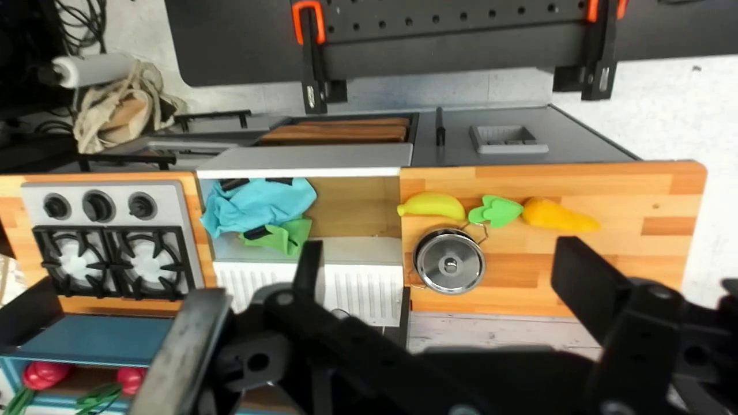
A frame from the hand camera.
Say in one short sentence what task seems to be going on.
A robot seems to be handling objects in a toy kitchen, though the exact task isn't clear.
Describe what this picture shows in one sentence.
A robot's wrist camera looks down on a toy kitchen with a stove, a sink area holding cloths, and wooden counters with a lidded metal pot and some toy produce, while dark gripper parts fill the bottom of the view.
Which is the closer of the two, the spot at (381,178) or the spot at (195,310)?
spot at (195,310)
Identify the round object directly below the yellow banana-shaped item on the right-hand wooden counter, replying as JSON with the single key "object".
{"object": "silver pot with a lid"}
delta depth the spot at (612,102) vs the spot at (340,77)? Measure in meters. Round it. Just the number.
0.61
